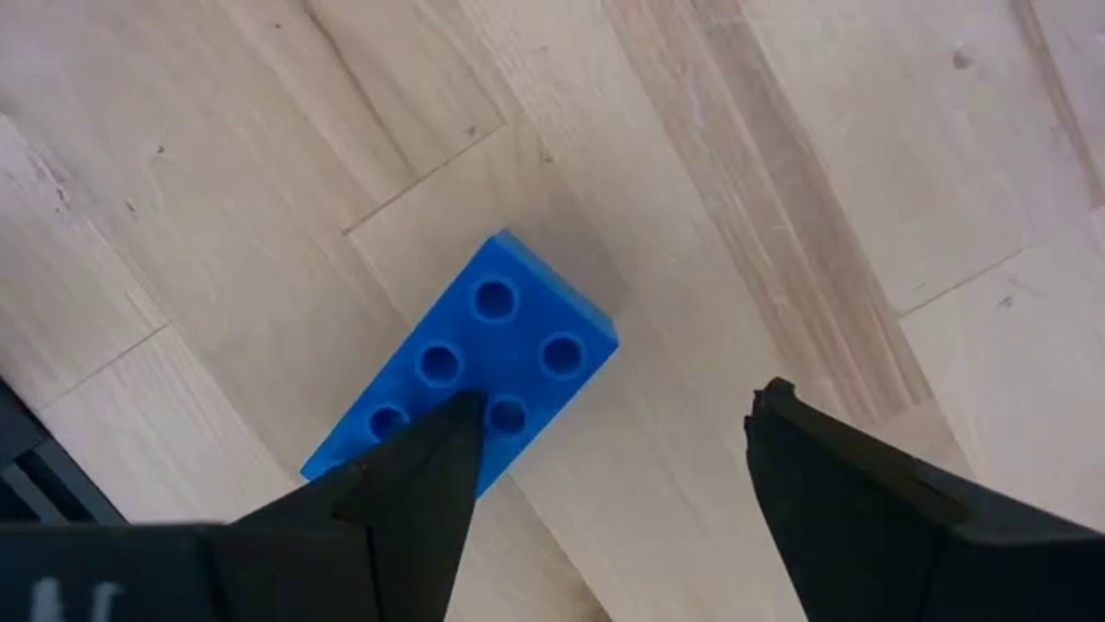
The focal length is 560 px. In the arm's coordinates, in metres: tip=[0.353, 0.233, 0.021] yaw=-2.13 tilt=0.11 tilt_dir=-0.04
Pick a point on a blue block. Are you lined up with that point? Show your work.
Blue block: pixel (511, 337)
Where the gripper would land: (608, 381)
Offset right in the image ≈ -0.019 m
Offset up in the image ≈ 0.015 m
Image right, in the arm's axes = (cos(yaw), sin(yaw)) = (cos(-2.13), sin(-2.13)) = (-0.531, -0.848)
Image up, in the arm's axes = (-sin(yaw), cos(yaw)) = (0.848, -0.531)
Move = offset right × image right + offset up × image up = -0.019 × (-0.531, -0.848) + 0.015 × (0.848, -0.531) = (0.023, 0.008) m
Goal = tip + move = (0.353, 0.233) + (0.023, 0.008) = (0.376, 0.241) m
Distance to move = √(0.023² + 0.008²) = 0.024 m
Lined up (within 0.02 m)? 0.024 ≥ 0.02, so no
